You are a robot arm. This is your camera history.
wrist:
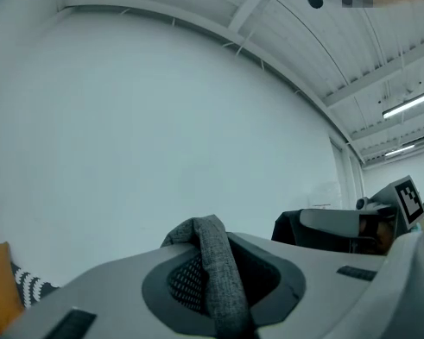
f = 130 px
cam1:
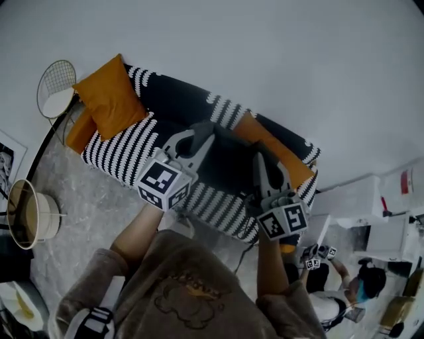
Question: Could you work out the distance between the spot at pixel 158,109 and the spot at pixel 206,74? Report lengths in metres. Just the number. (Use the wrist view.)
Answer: 0.502

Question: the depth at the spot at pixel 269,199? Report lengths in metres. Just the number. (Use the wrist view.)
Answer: 0.796

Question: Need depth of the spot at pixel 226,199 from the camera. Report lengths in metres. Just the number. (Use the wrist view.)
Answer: 0.678

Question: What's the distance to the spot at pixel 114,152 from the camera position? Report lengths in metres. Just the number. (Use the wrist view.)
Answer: 0.509

